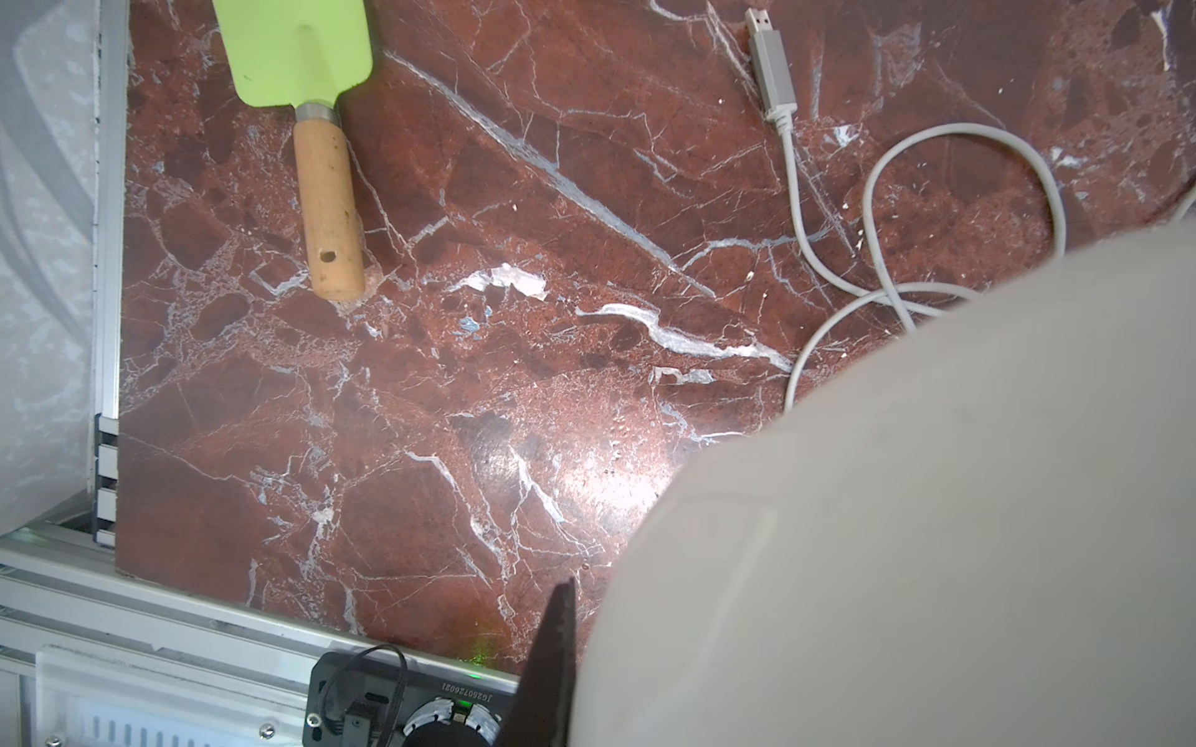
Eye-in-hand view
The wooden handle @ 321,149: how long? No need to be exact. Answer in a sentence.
The physical length of the wooden handle @ 321,149 comes to roughly 8 cm.

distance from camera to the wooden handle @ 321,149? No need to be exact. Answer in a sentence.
The estimated depth of the wooden handle @ 321,149 from the camera is 20 cm.

